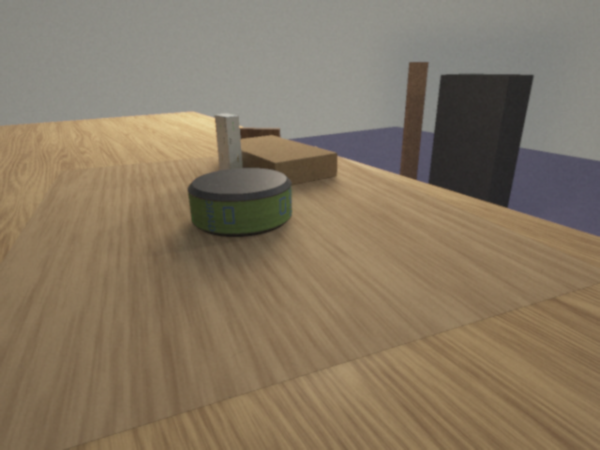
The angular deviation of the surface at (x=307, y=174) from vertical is 0°.
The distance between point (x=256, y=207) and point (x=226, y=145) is 184 mm.
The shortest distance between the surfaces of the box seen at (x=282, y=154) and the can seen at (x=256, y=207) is 48 mm.
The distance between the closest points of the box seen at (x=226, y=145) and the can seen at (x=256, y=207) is 94 mm.
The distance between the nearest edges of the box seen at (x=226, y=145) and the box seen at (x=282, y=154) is 6 mm.
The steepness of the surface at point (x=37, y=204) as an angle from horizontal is 1°.
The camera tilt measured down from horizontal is 22°.
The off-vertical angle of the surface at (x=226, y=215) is 0°.
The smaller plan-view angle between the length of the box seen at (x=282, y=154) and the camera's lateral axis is 57°.
